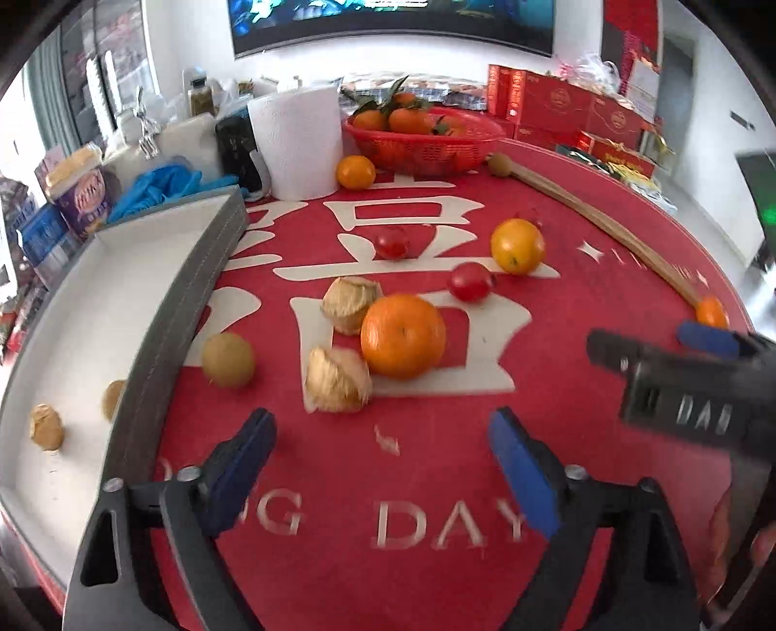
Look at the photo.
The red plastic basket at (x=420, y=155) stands five centimetres high.
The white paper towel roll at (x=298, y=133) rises nine centimetres from the table.
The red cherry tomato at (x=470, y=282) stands two centimetres high.
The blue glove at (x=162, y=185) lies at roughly twenty-one centimetres from the camera.
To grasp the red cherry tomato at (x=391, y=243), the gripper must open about two centimetres.
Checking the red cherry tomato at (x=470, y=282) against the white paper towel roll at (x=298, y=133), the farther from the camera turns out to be the white paper towel roll.
